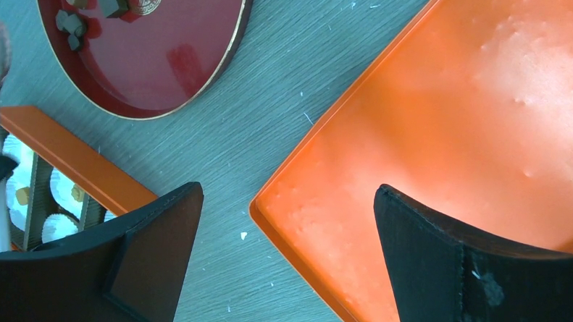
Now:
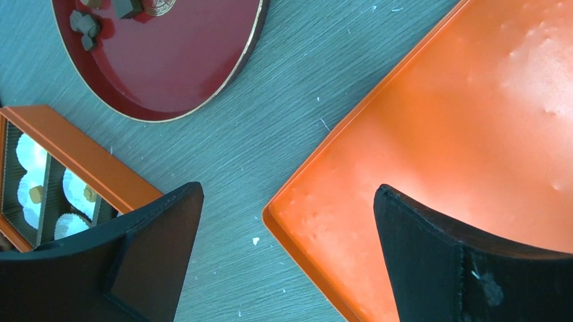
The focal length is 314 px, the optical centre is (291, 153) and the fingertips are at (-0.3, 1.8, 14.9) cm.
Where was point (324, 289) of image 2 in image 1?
[311, 281]
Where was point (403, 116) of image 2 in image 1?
[383, 109]
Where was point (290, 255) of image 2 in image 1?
[277, 249]
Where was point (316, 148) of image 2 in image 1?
[300, 142]
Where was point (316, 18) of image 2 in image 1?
[298, 15]
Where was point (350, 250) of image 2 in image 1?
[335, 241]
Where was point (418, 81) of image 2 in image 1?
[396, 74]
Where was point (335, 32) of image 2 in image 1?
[316, 29]
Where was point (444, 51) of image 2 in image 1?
[420, 45]
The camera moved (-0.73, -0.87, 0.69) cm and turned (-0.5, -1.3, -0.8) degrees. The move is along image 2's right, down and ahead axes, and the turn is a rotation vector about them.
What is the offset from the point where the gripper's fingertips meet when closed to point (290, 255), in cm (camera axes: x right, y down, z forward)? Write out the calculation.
Match in image 1: (277, 249)
Lens distortion: small
With the camera's turn undone = (277, 249) rotated by (0.5, 1.3, 0.8) degrees = (283, 246)
Disparity in y = 246 - 255 = -9 px, too small to triangulate
Estimated depth ~ 31.6 cm
Right of the camera ~ -0.2 cm
Down from the camera ~ 10.4 cm
From the fingertips = (right, down, depth) - fingertips = (-0.2, 10.4, 31.6) - (-0.3, 1.8, 14.9) = (0.1, 8.6, 16.7) cm
Is that point where the fingertips would close? no
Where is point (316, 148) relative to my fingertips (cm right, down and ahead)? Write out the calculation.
Match in image 1: (300, 142)
Lens distortion: small
With the camera's turn undone = (300, 142) rotated by (0.5, 1.3, 0.8) degrees = (307, 139)
Disparity in x = 307 - 316 = -9 px, too small to triangulate
Estimated depth ~ 28.3 cm
Right of the camera = (x - centre x) * depth / focal length = (316 - 291) * 28.3 / 314 = 2.3 cm
Down from the camera = (y - centre y) * depth / focal length = (148 - 153) * 28.3 / 314 = -0.5 cm
From the fingertips = (right, down, depth) - fingertips = (2.3, -0.5, 28.3) - (-0.3, 1.8, 14.9) = (2.6, -2.3, 13.4) cm
Is that point where the fingertips would close? no
